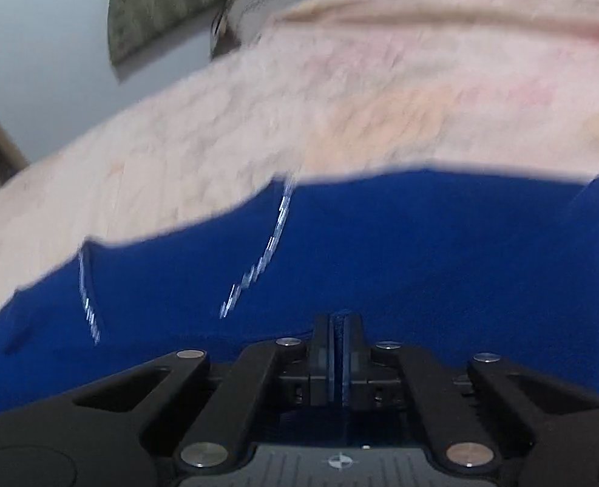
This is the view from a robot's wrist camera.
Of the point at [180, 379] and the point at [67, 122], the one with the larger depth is the point at [67, 122].
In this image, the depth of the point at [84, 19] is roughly 120.5 centimetres.
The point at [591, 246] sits 14.9 centimetres from the camera.
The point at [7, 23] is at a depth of 113.7 centimetres.
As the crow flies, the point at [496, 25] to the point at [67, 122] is 147.2 centimetres.
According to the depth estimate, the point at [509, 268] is 16.7 centimetres from the camera.
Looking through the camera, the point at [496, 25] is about 31.4 centimetres away.
